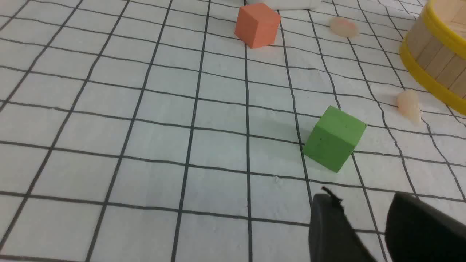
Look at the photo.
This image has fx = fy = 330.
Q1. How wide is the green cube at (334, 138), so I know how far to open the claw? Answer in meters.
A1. 0.034 meters or so.

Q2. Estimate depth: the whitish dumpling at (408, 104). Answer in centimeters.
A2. Roughly 36.5 centimeters.

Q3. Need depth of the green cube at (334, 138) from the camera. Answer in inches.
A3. Around 10.1 inches.

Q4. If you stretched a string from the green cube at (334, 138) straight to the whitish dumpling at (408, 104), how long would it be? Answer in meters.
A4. approx 0.162 meters

